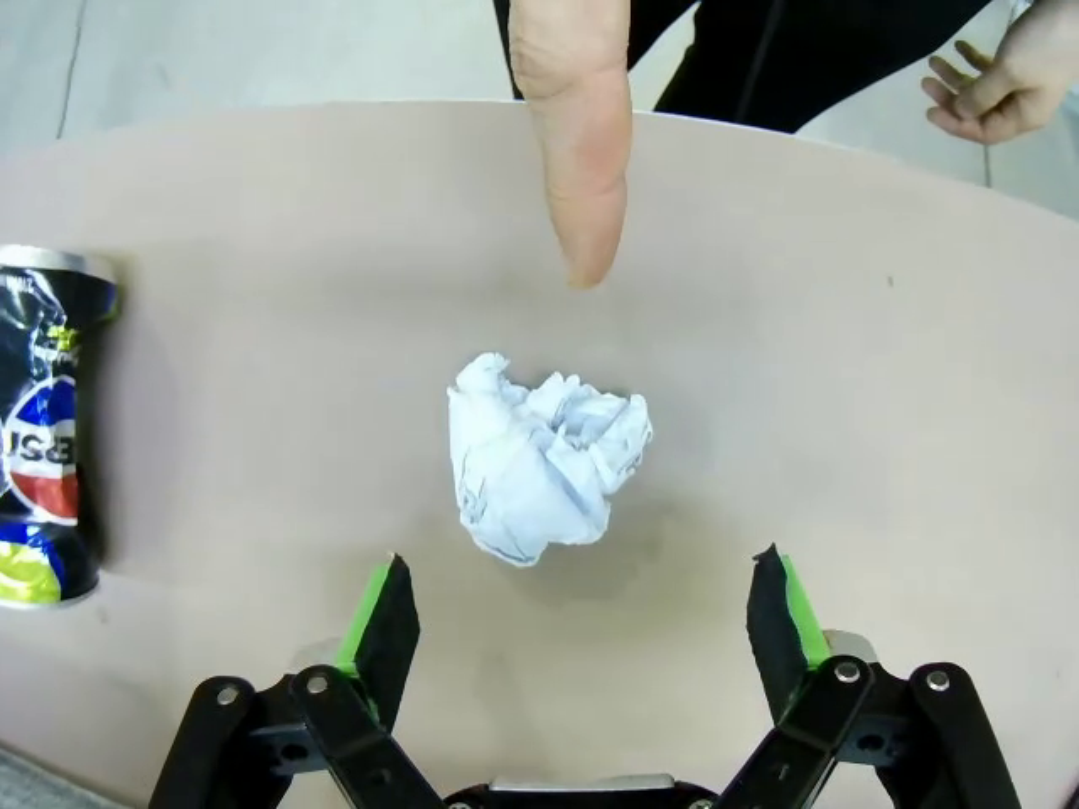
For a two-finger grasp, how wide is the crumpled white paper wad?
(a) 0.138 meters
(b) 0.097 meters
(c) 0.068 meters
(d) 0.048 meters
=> d
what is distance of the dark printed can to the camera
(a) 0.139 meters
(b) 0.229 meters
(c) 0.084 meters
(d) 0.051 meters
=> a
